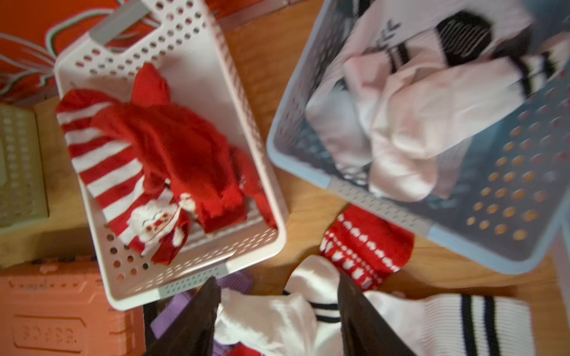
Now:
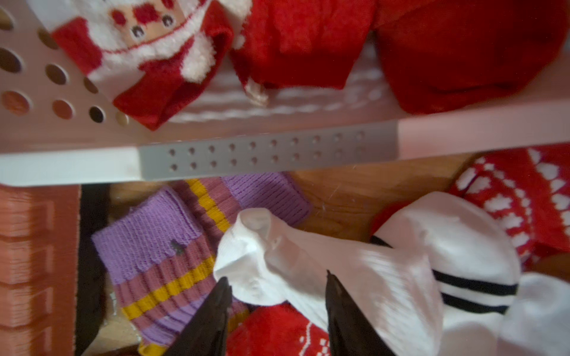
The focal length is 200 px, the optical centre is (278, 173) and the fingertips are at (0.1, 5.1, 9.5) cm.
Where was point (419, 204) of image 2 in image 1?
[300, 266]
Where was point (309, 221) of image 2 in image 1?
[255, 287]
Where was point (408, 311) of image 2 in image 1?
[290, 329]
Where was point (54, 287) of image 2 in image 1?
[136, 355]
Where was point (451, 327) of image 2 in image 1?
[323, 334]
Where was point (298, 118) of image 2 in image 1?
[232, 235]
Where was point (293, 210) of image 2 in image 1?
[243, 285]
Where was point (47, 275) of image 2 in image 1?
[133, 349]
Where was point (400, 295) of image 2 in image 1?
[286, 321]
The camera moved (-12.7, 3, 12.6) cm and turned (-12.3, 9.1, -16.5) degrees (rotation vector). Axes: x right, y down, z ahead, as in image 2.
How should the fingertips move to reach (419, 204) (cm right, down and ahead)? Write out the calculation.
Same point in image 1: (300, 266)
Lens distortion: small
Without the rotation = (300, 266) rotated by (12.3, -9.1, 16.5) degrees = (248, 216)
Parallax in x = 248 - 419 = -171 px
Pixels from centre = 248 - 278 = -30 px
Depth = (focal length * move right - pixels from centre * move ahead) / parallax = (200 * (-12.7) - (-30) * 12.6) / (-171) = (-2540 - (-378)) / (-171) = -2162 / (-171) = 12.6 cm
Right of the camera = (x - centre x) * depth / focal length = (419 - 278) * 12.6 / 200 = 8.9 cm
Down from the camera = (y - centre y) * depth / focal length = (204 - 173) * 12.6 / 200 = 2.0 cm
Offset = (right, down, depth) - fingertips = (8.9, 2.0, 12.6) - (0.1, 5.1, 9.5) = (8.8, -3.1, 3.1) cm
Between the fingers? no
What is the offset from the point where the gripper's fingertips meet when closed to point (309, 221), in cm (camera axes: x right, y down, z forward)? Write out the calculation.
Same point in image 1: (255, 287)
Lens distortion: small
Without the rotation = (255, 287) rotated by (12.3, -9.1, 16.5) degrees = (201, 225)
Parallax in x = 201 - 309 = -108 px
Pixels from centre = 201 - 278 = -77 px
Depth = (focal length * move right - pixels from centre * move ahead) / parallax = (200 * (-12.7) - (-77) * 12.6) / (-108) = (-2540 - (-970.2)) / (-108) = -1569.8 / (-108) = 14.5 cm
Right of the camera ~ 2.2 cm
Down from the camera ~ 3.2 cm
Offset = (right, down, depth) - fingertips = (2.2, 3.2, 14.5) - (0.1, 5.1, 9.5) = (2.1, -1.9, 5.0) cm
Between the fingers? no
